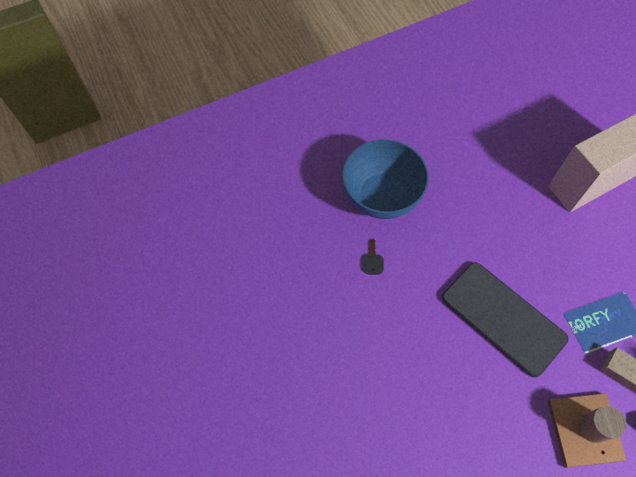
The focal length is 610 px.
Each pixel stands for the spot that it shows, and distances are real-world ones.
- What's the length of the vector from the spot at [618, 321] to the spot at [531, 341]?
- 11.5 cm.
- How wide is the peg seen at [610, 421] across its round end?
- 3.3 cm.
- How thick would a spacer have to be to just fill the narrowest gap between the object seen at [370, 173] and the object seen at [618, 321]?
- 22.3 cm.
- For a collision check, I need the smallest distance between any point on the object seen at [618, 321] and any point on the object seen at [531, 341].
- 1.2 cm.
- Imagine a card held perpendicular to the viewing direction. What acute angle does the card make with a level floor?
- 25 degrees.
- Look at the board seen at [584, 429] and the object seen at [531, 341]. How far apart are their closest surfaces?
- 2.8 cm.
